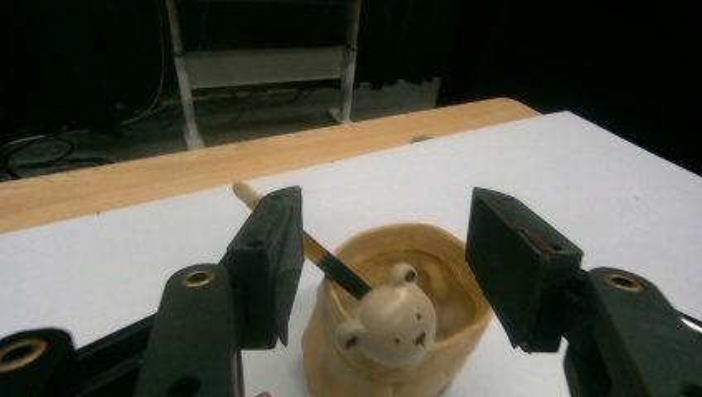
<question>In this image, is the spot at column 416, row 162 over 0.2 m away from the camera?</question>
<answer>yes</answer>
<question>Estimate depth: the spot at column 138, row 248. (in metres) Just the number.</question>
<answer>0.248</answer>
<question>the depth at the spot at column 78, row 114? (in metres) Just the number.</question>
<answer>1.363</answer>
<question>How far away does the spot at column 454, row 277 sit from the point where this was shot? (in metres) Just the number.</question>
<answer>0.180</answer>
